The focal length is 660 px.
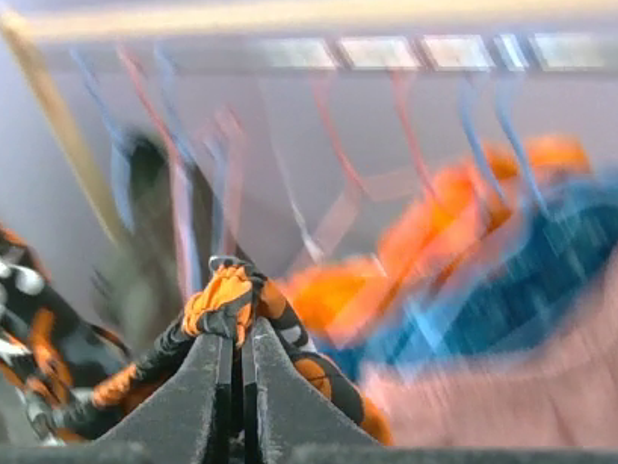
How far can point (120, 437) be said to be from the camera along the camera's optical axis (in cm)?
7.5

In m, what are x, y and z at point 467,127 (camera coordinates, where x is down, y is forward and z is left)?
(-0.127, 0.836, -0.192)

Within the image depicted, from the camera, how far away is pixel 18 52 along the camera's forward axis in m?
0.687

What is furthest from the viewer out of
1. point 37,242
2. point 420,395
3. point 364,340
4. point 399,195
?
point 399,195

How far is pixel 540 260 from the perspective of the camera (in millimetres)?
474

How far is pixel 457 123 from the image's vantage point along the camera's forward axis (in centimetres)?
87.5

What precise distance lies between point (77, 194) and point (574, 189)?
664mm

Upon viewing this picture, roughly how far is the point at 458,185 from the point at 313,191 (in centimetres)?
62.3

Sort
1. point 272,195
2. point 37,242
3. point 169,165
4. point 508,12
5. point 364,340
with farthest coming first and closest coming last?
point 272,195 → point 37,242 → point 169,165 → point 364,340 → point 508,12

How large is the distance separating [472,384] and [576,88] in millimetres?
450

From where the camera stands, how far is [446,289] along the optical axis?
0.493 meters

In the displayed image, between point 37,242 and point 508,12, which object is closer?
point 508,12

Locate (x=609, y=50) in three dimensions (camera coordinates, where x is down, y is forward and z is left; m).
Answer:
(-0.086, 0.332, -0.143)

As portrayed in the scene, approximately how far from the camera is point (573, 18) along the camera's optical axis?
0.342 m

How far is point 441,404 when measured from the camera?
41.6cm

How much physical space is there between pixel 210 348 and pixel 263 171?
1060mm

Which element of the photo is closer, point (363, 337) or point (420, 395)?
point (420, 395)

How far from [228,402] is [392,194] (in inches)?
37.41

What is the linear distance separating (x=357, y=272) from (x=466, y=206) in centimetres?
10.1

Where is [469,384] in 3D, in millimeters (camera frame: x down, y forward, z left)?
(96, 417, -99)

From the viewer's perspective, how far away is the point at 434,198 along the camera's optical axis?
562 mm

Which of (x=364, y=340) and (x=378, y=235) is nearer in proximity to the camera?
(x=364, y=340)

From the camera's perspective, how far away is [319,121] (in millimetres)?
1040
